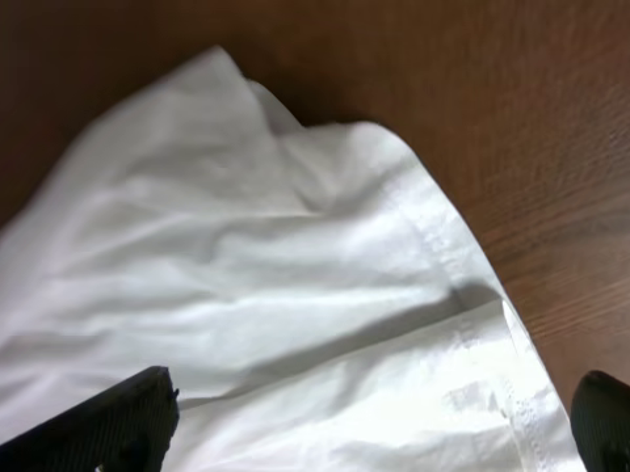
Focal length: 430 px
How far forward of the tool tip is the white fabric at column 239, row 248, along the tool axis? (in meters) Format: JSON -> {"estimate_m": 0.119}
does the gripper need to shift right to line up with the white fabric
Format: JSON -> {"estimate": false}
